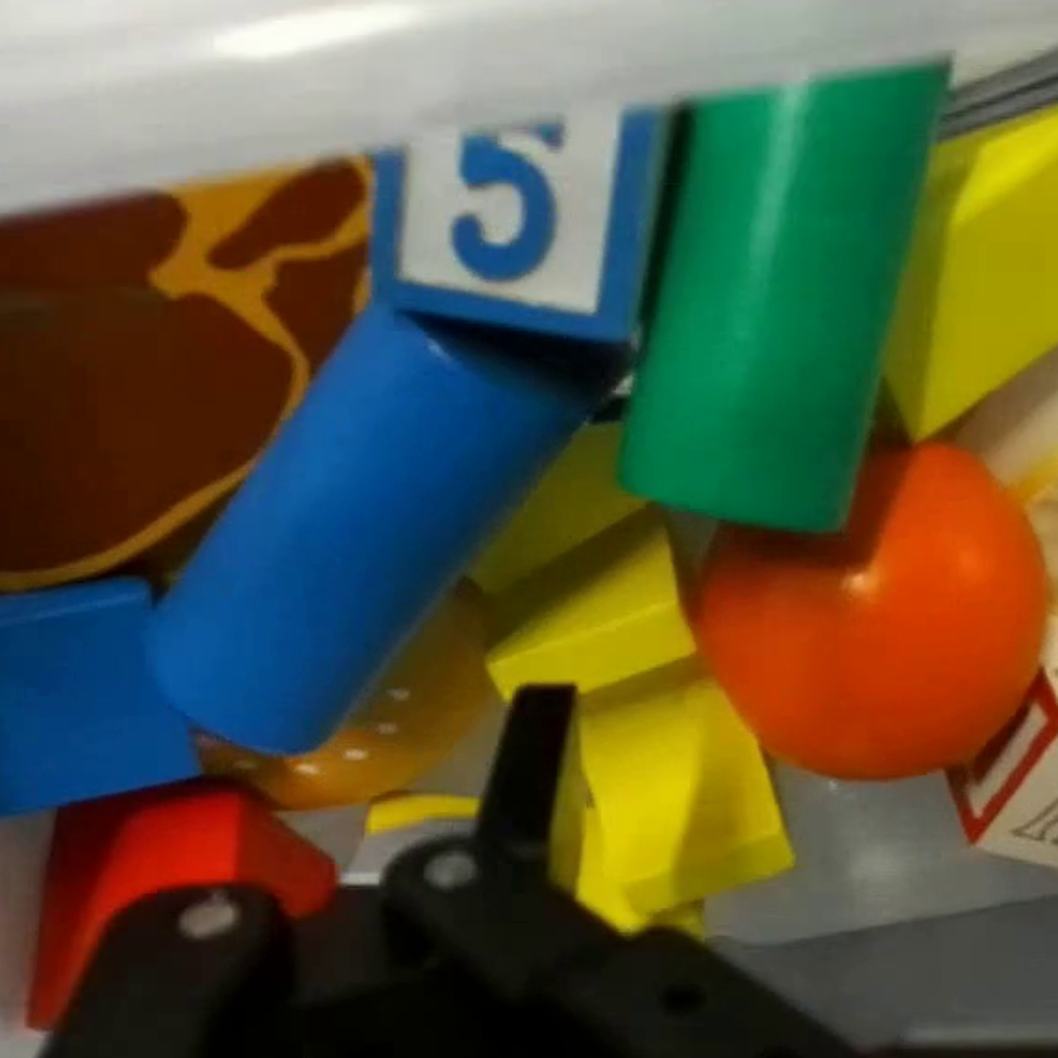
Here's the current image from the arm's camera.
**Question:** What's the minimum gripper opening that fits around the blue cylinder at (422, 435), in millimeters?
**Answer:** 27 mm

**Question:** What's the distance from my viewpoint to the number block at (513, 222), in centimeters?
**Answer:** 14.4 cm

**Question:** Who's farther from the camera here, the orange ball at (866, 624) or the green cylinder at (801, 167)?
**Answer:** the orange ball

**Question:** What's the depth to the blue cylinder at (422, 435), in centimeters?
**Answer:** 15.7 cm

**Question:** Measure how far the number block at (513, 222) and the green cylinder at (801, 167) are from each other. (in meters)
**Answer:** 0.031 m

